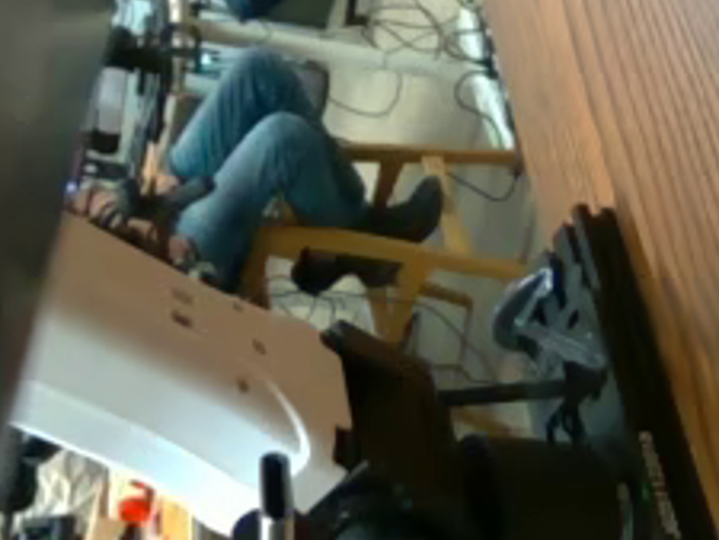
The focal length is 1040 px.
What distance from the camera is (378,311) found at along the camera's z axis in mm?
2401

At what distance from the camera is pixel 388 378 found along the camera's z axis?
0.354 metres

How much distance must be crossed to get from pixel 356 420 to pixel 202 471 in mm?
54

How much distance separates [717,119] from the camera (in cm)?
43.0

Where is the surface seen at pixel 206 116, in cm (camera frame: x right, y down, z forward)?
(-34.4, -33.8, 231.9)

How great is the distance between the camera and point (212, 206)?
2.170 meters

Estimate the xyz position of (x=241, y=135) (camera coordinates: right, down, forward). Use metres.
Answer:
(-0.259, -0.289, 2.267)

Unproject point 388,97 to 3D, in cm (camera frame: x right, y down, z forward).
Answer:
(8.2, -51.8, 319.7)

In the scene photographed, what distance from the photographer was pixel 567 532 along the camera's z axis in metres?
0.372

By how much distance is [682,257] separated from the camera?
1.426 ft

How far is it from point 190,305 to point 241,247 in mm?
1887

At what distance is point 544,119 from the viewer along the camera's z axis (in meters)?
0.578

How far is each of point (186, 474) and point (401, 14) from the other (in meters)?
3.249

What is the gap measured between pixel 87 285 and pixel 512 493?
17.5cm

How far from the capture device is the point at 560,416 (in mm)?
450

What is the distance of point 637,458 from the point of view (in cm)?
40.3
